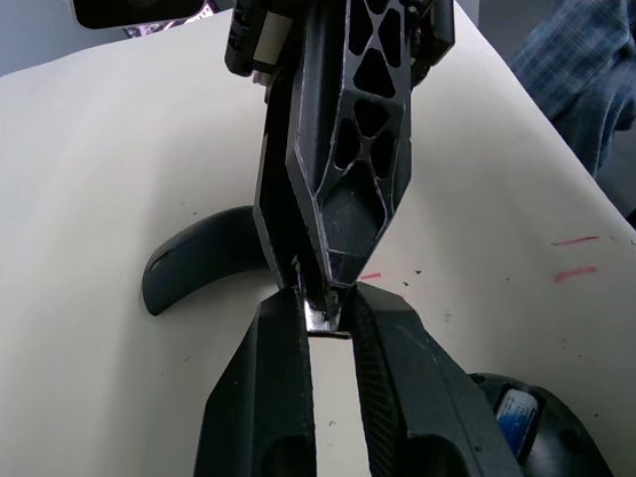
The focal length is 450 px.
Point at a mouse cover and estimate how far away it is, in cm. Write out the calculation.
Position in the image: (200, 261)
Opposite edges: (186, 228), (210, 283)
Size in the image = √((210 - 186)² + (283 - 228)²) = 60 px
True size ≈ 3.4 cm
Distance = focal length × true size / size in the image = 450 × 3.4 / 60 = 25.5 cm
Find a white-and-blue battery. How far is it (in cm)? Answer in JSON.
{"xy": [513, 412], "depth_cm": 16.2}
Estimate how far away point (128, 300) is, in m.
0.290
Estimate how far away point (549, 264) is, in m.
0.231
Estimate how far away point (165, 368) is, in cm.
24.8
